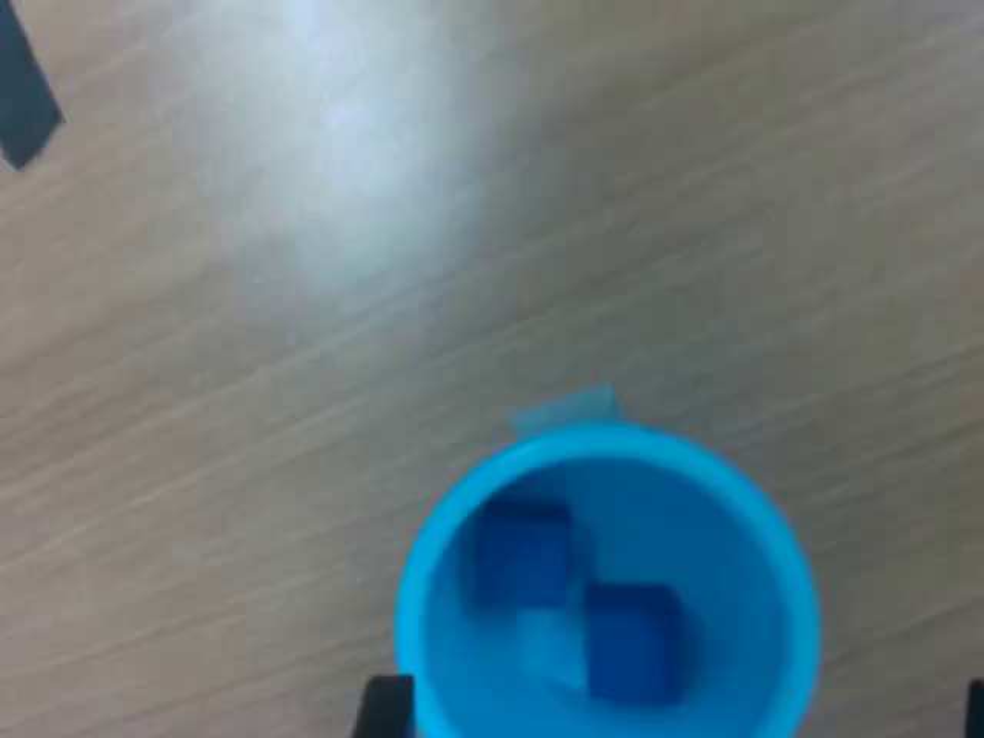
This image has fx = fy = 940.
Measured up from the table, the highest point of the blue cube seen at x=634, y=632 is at 31 mm.
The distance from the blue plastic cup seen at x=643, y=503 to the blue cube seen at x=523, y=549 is 41 mm.
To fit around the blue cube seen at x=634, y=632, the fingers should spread 30 mm.
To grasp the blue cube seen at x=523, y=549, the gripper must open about 28 mm.
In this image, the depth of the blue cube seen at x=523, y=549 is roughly 273 mm.
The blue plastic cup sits 287 mm from the camera.
